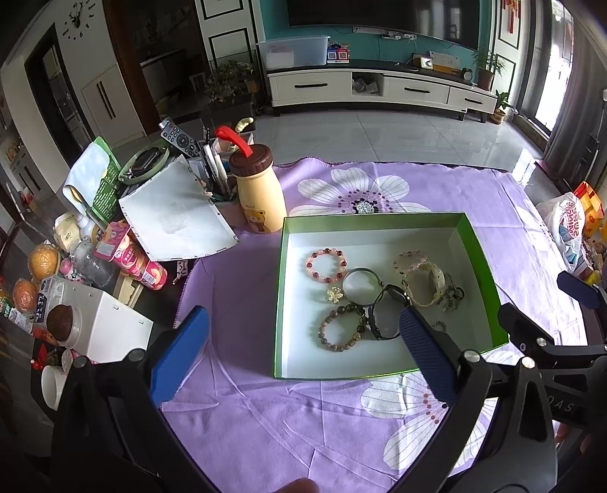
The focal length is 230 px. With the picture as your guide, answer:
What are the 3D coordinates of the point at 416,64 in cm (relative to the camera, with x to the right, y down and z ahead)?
(96.1, -149.9, 138.6)

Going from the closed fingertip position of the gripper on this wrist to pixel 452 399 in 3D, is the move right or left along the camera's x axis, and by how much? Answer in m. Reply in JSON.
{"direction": "right", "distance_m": 0.049}

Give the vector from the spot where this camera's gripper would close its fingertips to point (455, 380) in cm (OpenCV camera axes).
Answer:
(5.1, 1.2, -7.6)

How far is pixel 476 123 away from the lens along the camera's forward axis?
156.4cm

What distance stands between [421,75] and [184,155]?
1794mm

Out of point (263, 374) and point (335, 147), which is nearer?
point (263, 374)

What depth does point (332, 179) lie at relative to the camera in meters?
0.47

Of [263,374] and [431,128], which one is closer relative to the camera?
[263,374]

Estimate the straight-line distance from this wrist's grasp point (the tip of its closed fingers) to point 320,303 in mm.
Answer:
190

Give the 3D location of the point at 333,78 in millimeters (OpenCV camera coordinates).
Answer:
(217, -1165, 1375)

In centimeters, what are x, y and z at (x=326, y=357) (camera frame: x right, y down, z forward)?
(2.9, 14.8, 26.6)

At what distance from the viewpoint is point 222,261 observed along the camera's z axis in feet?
1.20

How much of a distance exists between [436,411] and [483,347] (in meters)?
0.11

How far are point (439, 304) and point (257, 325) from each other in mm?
262

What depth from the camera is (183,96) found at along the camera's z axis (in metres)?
2.57

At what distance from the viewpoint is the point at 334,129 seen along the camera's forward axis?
4.818ft

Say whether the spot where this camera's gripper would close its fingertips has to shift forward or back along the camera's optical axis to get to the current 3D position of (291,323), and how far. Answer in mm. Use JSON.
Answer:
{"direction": "forward", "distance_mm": 167}

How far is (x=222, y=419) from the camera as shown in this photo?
0.22m

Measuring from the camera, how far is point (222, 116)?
4.695ft

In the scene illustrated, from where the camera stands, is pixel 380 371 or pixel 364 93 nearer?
pixel 380 371

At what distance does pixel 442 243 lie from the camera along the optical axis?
34.5 centimetres

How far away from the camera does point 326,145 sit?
1361 millimetres

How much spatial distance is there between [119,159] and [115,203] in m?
2.13

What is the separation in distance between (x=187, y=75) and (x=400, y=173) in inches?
145.59

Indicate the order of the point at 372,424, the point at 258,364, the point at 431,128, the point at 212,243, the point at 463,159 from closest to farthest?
the point at 372,424, the point at 258,364, the point at 212,243, the point at 463,159, the point at 431,128

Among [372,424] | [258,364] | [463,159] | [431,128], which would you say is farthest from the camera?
[431,128]

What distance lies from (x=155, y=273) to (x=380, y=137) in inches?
58.54
